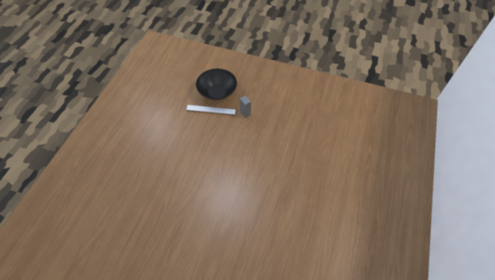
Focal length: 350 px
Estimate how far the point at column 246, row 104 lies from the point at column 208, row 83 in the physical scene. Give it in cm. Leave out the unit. 20.2
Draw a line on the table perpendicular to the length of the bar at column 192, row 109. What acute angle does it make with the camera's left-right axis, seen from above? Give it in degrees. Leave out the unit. 84
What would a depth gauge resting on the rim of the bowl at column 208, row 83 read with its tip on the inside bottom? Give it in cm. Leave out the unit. 3.9
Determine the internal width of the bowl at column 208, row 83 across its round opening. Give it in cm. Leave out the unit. 13.6
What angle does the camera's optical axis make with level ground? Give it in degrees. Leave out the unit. 56
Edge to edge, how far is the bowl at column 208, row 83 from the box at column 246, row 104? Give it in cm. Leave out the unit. 5.1
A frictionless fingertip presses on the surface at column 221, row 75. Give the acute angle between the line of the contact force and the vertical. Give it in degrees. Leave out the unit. 47
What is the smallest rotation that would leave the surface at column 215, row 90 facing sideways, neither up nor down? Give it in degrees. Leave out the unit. 90
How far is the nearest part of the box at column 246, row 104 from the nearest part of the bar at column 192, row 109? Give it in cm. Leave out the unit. 1.5
